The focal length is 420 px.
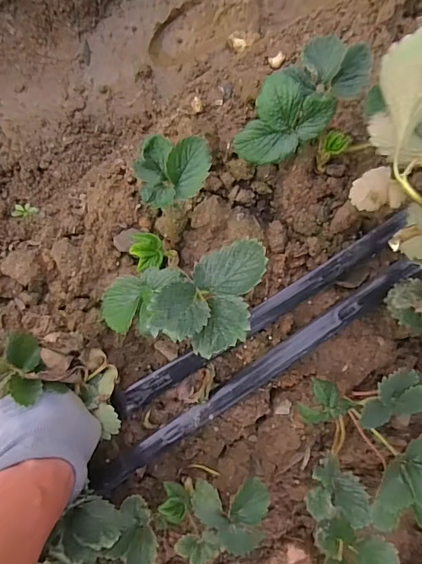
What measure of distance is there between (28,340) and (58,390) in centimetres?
5.4

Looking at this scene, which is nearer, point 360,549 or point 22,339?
point 360,549

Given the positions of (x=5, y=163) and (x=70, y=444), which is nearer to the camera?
(x=70, y=444)

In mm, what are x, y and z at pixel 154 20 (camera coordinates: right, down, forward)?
(-97, -449, 726)

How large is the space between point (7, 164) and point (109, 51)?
0.258m

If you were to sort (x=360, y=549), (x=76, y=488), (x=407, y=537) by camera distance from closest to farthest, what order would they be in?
(x=360, y=549) → (x=76, y=488) → (x=407, y=537)

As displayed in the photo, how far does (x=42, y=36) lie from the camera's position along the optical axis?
693 millimetres

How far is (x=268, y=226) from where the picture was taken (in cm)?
41.7

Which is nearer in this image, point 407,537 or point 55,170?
point 55,170

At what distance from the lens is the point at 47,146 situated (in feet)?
2.283

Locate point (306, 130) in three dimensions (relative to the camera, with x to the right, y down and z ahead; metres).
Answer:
(0.083, -0.131, 0.364)

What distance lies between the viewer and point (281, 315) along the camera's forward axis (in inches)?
16.36

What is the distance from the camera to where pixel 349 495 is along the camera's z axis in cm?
33.5

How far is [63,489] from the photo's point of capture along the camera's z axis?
1.019ft

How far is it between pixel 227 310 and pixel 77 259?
0.591ft

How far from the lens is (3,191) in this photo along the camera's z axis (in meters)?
0.686

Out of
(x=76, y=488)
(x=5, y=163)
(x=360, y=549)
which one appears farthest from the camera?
(x=5, y=163)

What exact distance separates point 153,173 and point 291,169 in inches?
5.75

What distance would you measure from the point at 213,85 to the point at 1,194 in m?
0.403

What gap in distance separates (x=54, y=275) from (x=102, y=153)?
0.985ft

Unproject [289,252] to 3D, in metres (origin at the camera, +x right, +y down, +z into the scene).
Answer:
(0.078, -0.029, 0.414)

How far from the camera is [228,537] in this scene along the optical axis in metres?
0.391

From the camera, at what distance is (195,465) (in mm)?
426
